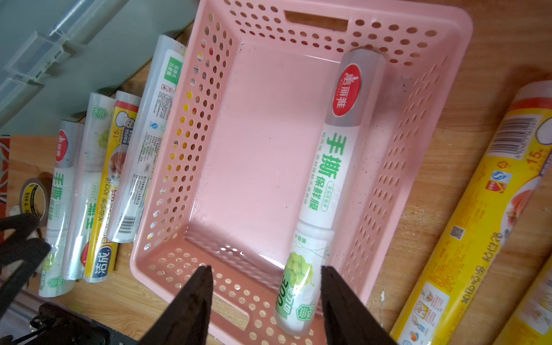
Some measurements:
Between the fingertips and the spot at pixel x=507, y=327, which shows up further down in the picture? the spot at pixel x=507, y=327
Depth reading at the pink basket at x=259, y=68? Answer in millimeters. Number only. 280
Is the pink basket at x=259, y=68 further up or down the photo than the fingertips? up
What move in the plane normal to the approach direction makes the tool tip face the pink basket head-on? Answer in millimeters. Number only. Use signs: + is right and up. [-18, +84]
